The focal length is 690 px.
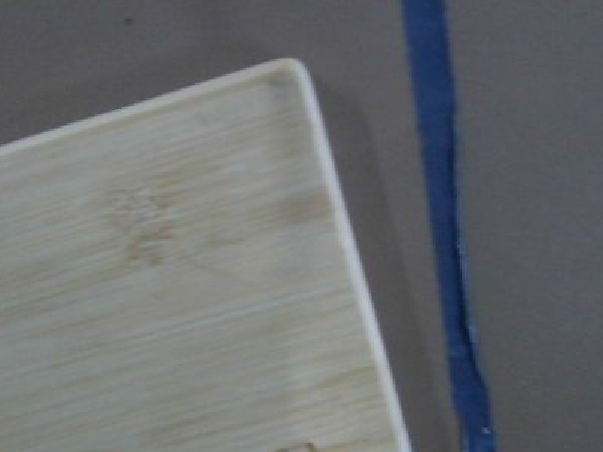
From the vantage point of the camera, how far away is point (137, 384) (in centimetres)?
15.9

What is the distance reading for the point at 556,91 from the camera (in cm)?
16.8

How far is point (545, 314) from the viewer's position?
6.94 inches

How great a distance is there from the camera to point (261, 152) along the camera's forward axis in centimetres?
15.1

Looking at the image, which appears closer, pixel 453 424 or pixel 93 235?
pixel 93 235

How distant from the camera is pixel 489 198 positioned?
0.560ft

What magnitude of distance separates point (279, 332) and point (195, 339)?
19mm

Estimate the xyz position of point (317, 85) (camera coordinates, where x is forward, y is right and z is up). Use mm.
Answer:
(165, 4, 33)

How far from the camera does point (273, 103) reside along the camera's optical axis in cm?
15.0

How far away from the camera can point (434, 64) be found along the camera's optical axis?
0.17 meters

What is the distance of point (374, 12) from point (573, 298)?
0.09 metres

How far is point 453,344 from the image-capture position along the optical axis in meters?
0.18

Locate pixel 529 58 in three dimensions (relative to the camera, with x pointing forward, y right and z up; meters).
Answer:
(0.166, 0.053, 0.039)

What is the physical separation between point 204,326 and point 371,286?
0.142ft

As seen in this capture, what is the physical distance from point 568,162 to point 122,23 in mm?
110

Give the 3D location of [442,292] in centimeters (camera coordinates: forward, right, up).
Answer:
(17.4, 3.5, -1.7)

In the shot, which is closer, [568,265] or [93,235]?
[93,235]

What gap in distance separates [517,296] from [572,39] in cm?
6.2

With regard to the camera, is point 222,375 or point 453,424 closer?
point 222,375

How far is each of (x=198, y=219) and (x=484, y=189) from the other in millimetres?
69

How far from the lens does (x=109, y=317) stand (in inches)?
6.14
